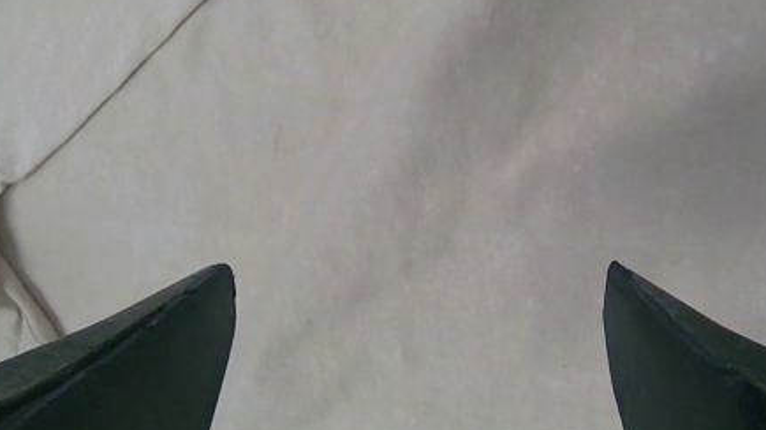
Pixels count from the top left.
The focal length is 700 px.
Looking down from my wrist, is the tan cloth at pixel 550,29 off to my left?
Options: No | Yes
No
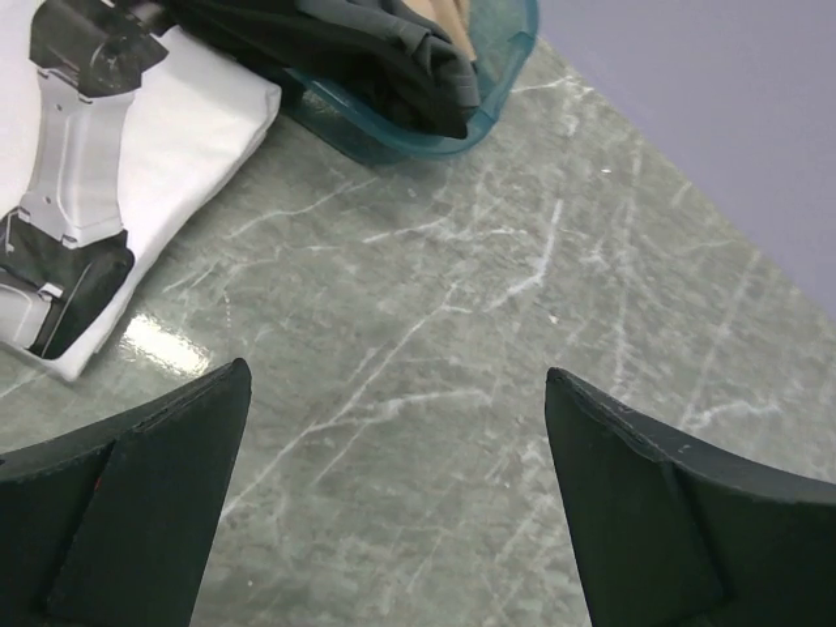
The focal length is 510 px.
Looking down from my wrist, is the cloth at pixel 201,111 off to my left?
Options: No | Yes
Yes
